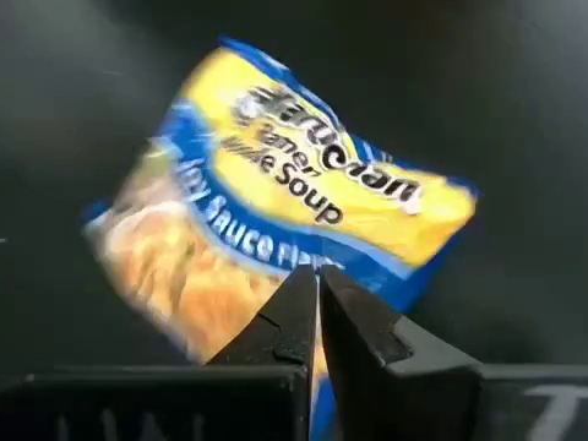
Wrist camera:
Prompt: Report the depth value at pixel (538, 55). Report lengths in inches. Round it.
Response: Estimated at 7 inches.

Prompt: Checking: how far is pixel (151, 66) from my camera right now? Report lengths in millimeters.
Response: 218 millimeters or so.

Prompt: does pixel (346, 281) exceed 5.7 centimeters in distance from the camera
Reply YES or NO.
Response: YES

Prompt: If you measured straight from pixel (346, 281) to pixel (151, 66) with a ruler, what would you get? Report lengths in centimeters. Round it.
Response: My estimate is 18 centimeters.

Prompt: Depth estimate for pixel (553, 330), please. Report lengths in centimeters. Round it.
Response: I'd say 15 centimeters.

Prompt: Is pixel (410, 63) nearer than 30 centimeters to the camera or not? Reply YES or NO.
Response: YES

